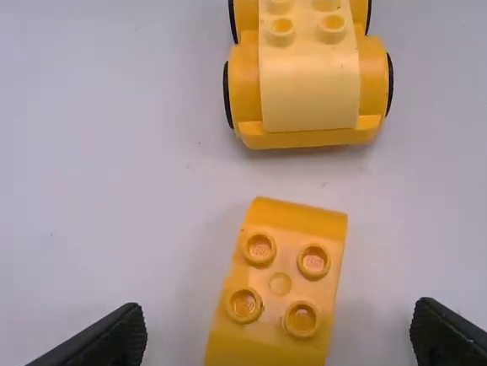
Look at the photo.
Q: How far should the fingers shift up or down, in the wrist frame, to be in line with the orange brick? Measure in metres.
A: up: 0.010 meters
